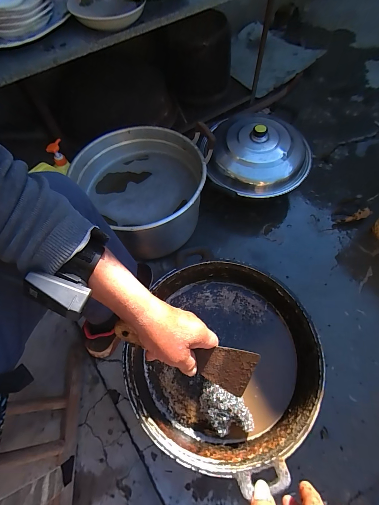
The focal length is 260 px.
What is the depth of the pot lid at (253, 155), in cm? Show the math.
Endpoints: (206, 165), (312, 165)
True span ≈ 33.4 cm
Apparent span = 312 − 206 = 106 px
Distance from the camera = focal length × true span / apparent span = 260 × 33.4 / 106 = 81.9 cm
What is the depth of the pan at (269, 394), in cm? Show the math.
Endpoints: (247, 266), (247, 500)
True span ≈ 48.8 cm
Apparent span = 500 − 266 = 234 px
Distance from the camera = focal length × true span / apparent span = 260 × 48.8 / 234 = 54.2 cm
